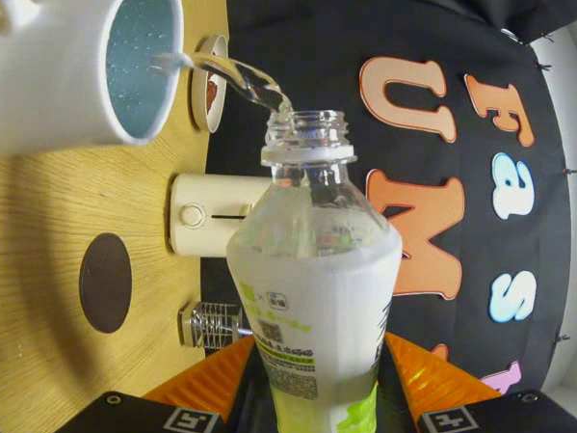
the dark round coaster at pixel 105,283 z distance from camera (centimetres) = 21.9
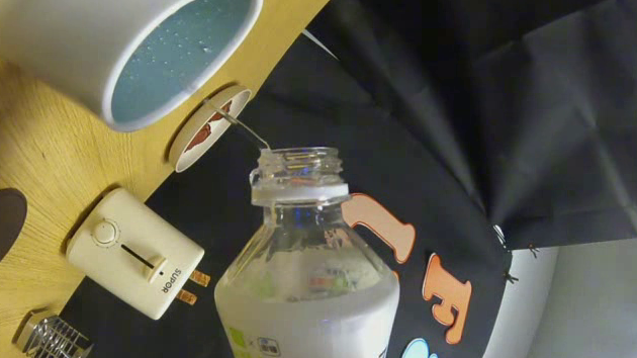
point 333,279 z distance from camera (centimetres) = 8.6
